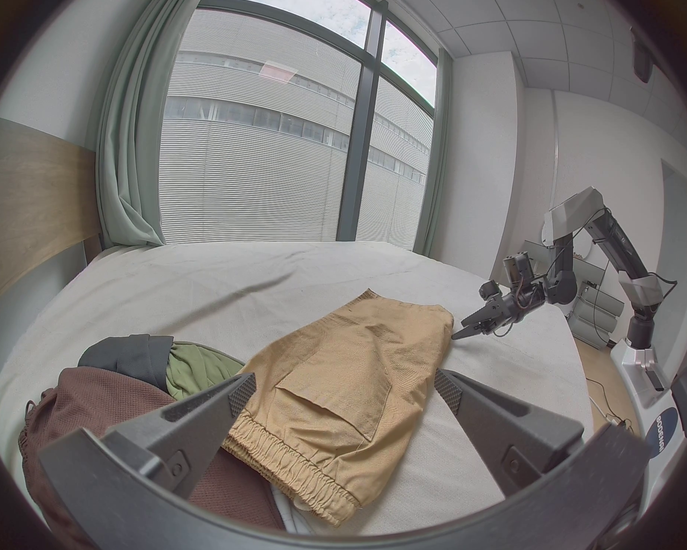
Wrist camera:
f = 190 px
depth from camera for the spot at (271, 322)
I'd say 36.2 cm.
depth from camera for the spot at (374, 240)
I'd say 173.7 cm.
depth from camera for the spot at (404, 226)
I'd say 192.5 cm.
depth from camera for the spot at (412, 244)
I'd say 207.4 cm.
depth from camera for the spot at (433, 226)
I'd say 191.2 cm.
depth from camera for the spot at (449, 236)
I'd say 189.2 cm.
